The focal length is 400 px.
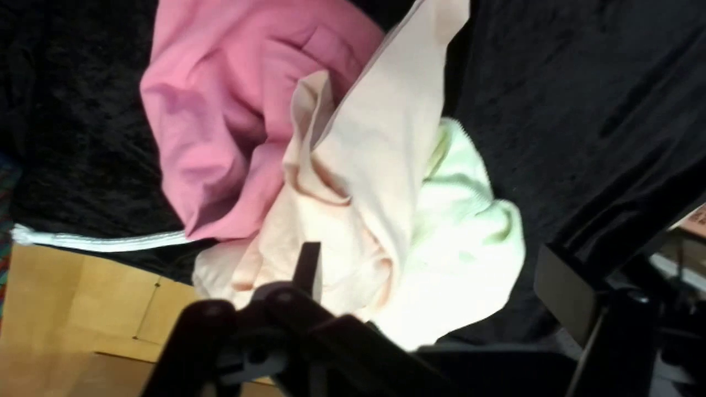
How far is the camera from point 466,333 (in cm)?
51.1

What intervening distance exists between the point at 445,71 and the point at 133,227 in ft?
1.076

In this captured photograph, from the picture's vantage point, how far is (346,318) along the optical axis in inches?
3.81

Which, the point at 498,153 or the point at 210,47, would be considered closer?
the point at 210,47

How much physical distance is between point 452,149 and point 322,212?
132 mm

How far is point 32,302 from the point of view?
458 mm

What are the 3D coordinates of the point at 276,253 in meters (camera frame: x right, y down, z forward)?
(-0.054, 0.037, 0.281)

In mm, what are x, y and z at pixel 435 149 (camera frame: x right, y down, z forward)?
(64, -41, 320)

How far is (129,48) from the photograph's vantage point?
307 millimetres

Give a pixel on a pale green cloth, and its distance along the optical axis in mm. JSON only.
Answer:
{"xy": [475, 264], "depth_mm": 359}

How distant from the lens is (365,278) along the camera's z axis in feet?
0.941

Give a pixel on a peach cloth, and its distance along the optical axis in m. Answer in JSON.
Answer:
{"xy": [385, 138], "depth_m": 0.257}

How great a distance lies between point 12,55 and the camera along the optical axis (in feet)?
1.006

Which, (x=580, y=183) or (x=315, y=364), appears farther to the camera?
(x=580, y=183)

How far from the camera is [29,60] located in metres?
0.311

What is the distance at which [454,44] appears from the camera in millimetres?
314

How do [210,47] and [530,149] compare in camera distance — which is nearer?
[210,47]

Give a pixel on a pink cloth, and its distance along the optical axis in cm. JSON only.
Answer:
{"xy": [231, 94], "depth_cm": 30.1}

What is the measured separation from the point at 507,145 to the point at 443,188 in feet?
0.278

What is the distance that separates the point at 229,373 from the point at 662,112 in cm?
40.6
